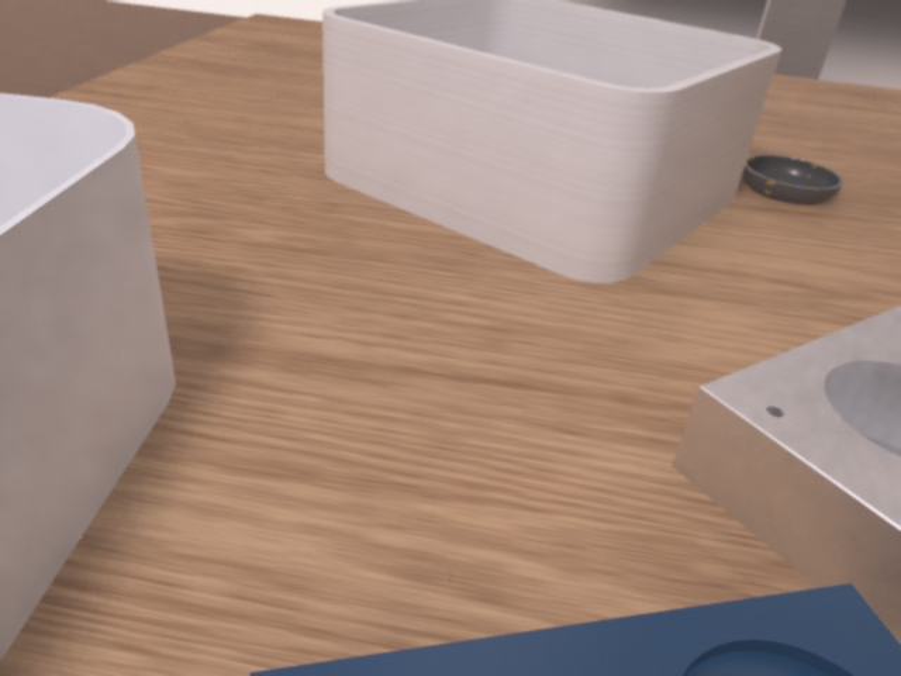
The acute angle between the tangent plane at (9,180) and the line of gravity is 0°.
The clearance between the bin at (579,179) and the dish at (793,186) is 0.4in.
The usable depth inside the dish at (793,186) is 0.4in.
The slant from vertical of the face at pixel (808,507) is 0°.
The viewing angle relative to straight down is 57°.
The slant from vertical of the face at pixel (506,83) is 0°.
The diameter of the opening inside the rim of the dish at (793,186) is 2.2in.
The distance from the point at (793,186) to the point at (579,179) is 7.4in.
